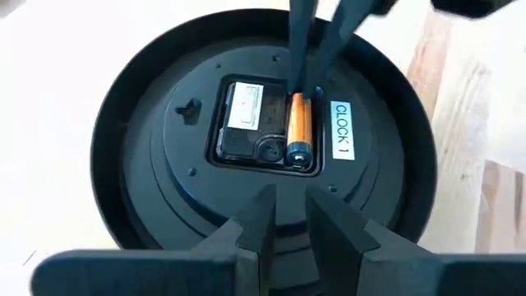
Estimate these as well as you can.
1. I need to know whether the orange battery is narrow enough for fingers that open to 3.1 cm. Is it? Yes or no?
yes
2. As the camera sees it, how much left or right, up or down, and forward or back does the orange battery at pixel x=299, y=130 need to travel to get to the white label at pixel x=343, y=141? Give it in cm.
2.7 cm to the right, then 0.7 cm down, then 0.4 cm forward
